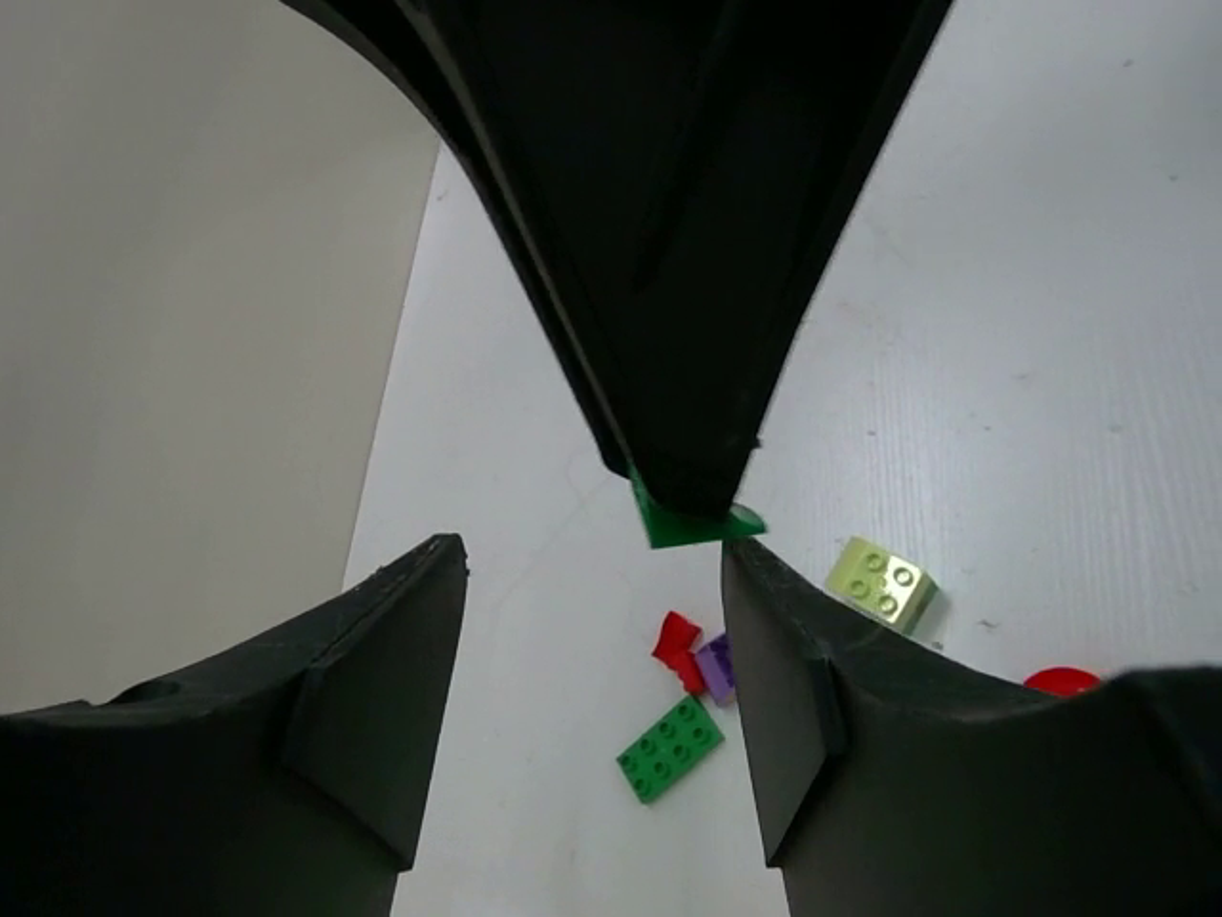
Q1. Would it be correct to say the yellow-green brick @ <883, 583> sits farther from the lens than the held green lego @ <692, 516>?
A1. yes

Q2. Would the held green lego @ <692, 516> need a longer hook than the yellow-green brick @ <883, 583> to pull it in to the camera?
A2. no

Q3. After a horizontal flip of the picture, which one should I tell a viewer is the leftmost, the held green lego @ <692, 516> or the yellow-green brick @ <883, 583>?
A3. the yellow-green brick

